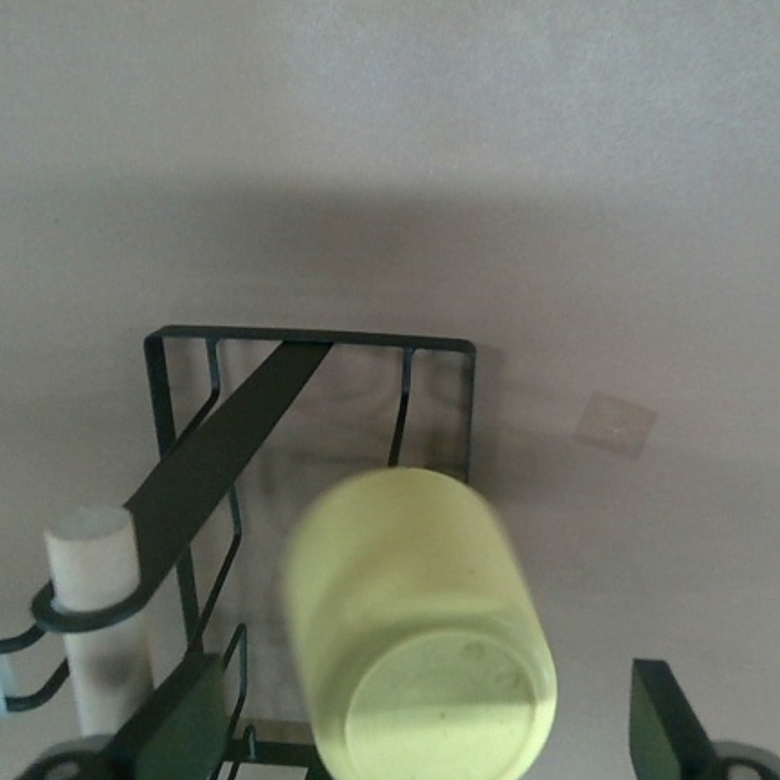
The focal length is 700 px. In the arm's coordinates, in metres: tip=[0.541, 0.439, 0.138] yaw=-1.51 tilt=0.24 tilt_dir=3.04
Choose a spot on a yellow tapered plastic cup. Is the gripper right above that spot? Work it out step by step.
Yellow tapered plastic cup: at (422, 643)
Going straight down, the gripper lands at: (434, 674)
Error right in the picture ≈ -0.002 m
Error up in the picture ≈ 0.009 m
Picture right, in the arm's axes = (cos(yaw), sin(yaw)) = (cos(-1.51), sin(-1.51)) = (0.061, -0.998)
Picture up, in the arm's axes = (-sin(yaw), cos(yaw)) = (0.998, 0.061)
Move = error right × picture right + error up × picture up = -0.002 × (0.061, -0.998) + 0.009 × (0.998, 0.061) = (0.009, 0.003) m
Target = tip + move = (0.541, 0.439) + (0.009, 0.003) = (0.550, 0.442) m
Length of the move = √(0.009² + 0.003²) = 0.009 m
Lined up (within 0.02 m)? 0.009 < 0.02, so yes
